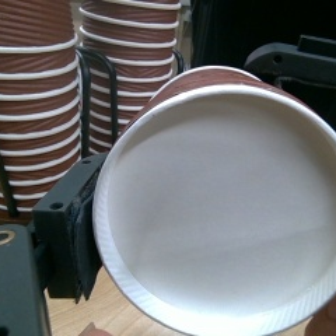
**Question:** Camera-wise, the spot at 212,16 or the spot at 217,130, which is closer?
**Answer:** The spot at 217,130 is closer.

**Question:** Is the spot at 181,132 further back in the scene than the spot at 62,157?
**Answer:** No

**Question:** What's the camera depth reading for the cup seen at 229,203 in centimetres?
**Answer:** Looks like 8.0 cm.

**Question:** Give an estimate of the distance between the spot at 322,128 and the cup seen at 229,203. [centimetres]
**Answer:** Approximately 3.0 cm.

